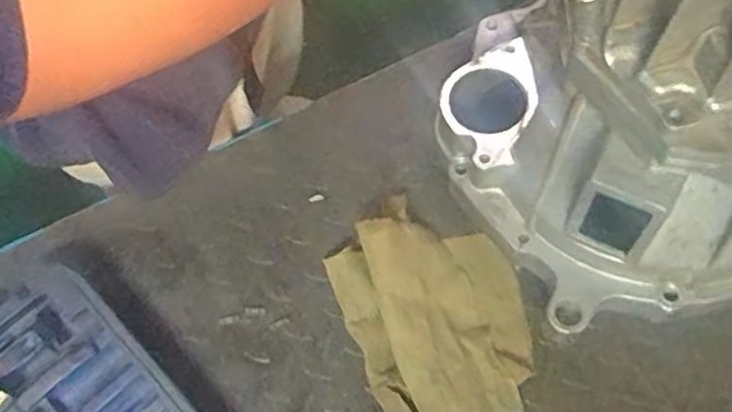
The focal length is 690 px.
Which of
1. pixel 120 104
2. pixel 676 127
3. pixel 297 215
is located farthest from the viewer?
pixel 297 215

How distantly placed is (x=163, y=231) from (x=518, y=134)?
1.062 ft

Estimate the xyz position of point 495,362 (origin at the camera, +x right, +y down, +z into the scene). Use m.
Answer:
(0.111, 0.135, 0.597)

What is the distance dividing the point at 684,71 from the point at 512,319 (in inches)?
10.96

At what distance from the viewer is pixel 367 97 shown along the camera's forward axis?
2.264 ft

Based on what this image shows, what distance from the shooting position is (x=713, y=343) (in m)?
0.625

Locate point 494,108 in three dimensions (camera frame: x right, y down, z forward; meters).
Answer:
(0.108, -0.082, 0.586)

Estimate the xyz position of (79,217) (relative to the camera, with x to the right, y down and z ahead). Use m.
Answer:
(-0.257, 0.010, 0.619)

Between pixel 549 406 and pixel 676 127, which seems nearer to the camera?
pixel 676 127

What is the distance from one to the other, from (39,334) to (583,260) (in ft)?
1.465

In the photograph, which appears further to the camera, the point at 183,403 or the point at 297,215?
the point at 297,215

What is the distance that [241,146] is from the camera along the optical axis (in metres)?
0.660

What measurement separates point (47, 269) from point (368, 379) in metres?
0.287

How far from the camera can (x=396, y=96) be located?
2.260 ft

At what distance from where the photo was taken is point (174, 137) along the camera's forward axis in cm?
52.3

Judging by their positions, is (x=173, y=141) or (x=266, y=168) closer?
(x=173, y=141)

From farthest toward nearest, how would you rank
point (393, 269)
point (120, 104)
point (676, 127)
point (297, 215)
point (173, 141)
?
point (297, 215)
point (393, 269)
point (173, 141)
point (120, 104)
point (676, 127)

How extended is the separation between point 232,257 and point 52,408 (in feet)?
0.619

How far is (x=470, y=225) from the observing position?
64.4cm

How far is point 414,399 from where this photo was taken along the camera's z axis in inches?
22.05

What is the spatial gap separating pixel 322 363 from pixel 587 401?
0.763 feet

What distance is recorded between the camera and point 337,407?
1.950 ft

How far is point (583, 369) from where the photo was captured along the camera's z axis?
612 mm
